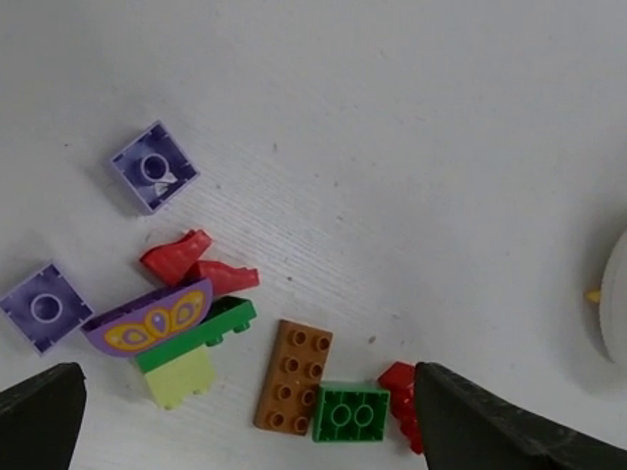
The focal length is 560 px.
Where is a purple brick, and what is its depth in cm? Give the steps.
Position in the image: (43, 305)
Endpoints: (19, 329), (72, 285)
Apparent span = √((72 - 19)² + (329 - 285)²) = 69 px
True span ≈ 2.9 cm
Distance = focal length · true span / apparent span = 560 · 2.9 / 69 = 23.5 cm
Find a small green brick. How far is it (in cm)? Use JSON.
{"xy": [352, 409], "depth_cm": 32.7}
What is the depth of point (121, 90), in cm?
27.1
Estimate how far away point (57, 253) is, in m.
0.267
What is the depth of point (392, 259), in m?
0.352
